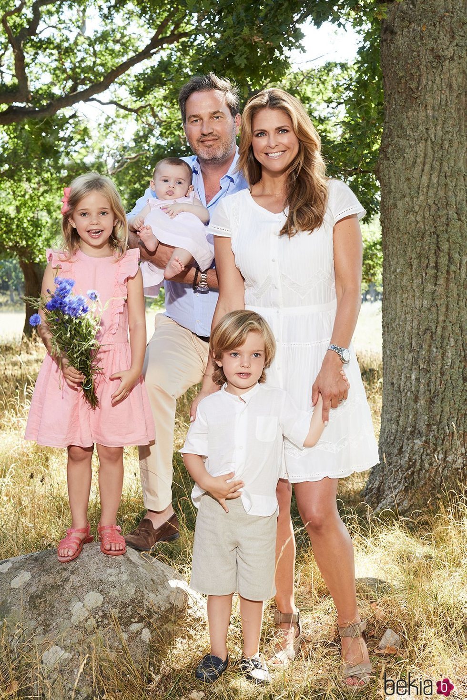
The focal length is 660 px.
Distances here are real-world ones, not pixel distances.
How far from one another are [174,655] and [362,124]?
5.01 metres

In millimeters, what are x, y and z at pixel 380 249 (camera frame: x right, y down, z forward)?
(4038, -2764, 18141)

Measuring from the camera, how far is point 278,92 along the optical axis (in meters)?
2.93

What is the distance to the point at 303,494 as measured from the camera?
2.92m

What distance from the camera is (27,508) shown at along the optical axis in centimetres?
469

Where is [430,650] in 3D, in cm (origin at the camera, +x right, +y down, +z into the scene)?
(93, 143, 312)

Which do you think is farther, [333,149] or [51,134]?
[51,134]

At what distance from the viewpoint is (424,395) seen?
4668 millimetres

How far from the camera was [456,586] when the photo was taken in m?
3.51

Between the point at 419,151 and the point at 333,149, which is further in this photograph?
the point at 333,149

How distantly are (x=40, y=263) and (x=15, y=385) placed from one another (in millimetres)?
10750

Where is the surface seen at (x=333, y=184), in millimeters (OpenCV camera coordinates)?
(455, -756, 2998)

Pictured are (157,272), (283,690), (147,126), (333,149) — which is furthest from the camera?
(147,126)

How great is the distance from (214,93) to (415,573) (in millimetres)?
3067

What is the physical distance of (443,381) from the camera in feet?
15.2

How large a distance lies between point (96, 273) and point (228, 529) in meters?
1.44

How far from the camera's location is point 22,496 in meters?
4.95

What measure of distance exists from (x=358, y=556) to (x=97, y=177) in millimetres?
2668

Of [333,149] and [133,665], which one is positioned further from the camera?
[333,149]

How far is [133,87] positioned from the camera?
12.0 m

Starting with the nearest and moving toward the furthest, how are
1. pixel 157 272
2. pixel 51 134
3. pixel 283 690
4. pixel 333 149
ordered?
pixel 283 690 → pixel 157 272 → pixel 333 149 → pixel 51 134

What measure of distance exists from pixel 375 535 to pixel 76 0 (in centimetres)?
1157

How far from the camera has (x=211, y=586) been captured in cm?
288
